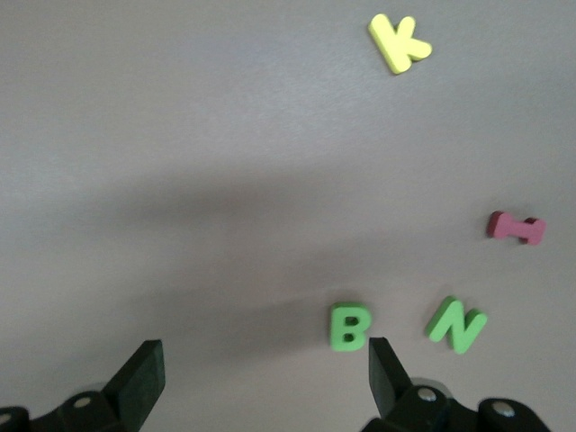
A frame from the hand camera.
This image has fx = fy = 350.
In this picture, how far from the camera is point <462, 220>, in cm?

Approx. 22.1 cm.

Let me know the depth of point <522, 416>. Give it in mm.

Approx. 92 mm.

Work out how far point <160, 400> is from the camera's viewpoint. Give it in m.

Approx. 0.235 m.

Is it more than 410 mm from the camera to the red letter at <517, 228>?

No.

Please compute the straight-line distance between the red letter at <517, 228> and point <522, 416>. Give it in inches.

Approx. 6.1 in.

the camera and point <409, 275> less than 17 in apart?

Yes.

